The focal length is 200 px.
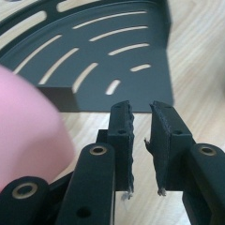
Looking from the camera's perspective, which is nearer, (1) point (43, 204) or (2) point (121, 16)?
(1) point (43, 204)

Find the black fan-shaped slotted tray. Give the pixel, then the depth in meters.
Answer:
(111, 56), 0.262 meters

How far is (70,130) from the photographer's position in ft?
0.67

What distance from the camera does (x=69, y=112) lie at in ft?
0.71

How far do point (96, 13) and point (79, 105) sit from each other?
176 millimetres

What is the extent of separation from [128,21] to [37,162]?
0.25 metres

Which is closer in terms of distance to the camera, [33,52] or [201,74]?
[201,74]

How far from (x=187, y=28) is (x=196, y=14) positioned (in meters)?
0.04

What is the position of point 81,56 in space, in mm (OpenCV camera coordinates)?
(-39, -72, 265)

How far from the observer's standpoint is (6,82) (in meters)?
0.12

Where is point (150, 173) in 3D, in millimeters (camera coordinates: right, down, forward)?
(33, 54, 177)

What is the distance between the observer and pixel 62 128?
0.15m

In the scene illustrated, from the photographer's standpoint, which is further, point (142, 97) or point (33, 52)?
point (33, 52)

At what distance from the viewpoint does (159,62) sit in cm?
25.2

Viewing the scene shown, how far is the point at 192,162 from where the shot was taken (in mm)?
68

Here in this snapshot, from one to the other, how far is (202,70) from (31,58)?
0.708 ft

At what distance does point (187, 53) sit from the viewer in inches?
10.29

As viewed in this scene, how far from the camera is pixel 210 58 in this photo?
0.837ft
